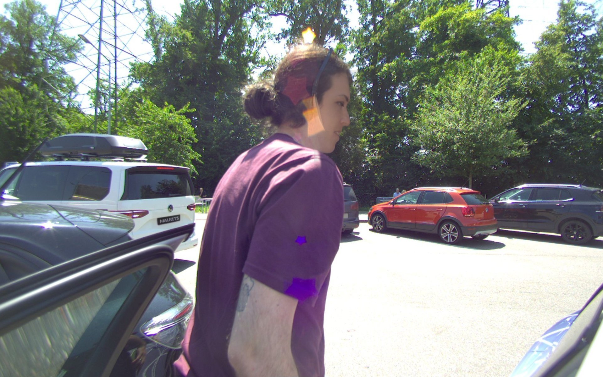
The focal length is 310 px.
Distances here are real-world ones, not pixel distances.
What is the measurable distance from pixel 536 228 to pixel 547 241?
2.12 ft

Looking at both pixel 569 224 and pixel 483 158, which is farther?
pixel 483 158

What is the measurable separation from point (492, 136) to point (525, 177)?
7.31 meters

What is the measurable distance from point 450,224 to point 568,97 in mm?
21108

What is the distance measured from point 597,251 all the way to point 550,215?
180 cm

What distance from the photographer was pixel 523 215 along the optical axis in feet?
30.4

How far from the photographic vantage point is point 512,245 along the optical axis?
7.81 meters

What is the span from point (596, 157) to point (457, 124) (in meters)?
12.2

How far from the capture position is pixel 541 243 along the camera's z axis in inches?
316

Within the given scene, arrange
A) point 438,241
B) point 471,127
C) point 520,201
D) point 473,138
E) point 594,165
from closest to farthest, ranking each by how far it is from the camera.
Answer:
point 438,241 → point 520,201 → point 471,127 → point 473,138 → point 594,165

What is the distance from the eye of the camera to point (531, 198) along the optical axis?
9.11 m

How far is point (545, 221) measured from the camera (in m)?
8.77

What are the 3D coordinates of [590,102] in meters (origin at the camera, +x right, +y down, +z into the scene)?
(22.32, -6.14, 22.48)

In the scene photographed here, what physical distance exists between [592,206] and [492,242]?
2.77 meters

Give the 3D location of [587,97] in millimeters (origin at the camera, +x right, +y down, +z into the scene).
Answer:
(22457, -6609, 22924)

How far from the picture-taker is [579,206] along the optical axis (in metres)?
8.18

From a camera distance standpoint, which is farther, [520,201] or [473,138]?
[473,138]

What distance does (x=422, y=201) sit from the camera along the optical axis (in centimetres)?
902

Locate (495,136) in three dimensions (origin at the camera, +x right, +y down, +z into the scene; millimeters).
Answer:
(10094, -2440, 15006)

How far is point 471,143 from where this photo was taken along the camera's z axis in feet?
51.8

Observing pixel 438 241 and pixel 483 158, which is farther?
pixel 483 158

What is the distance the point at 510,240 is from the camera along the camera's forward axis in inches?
338

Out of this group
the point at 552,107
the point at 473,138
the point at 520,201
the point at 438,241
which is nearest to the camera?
the point at 438,241
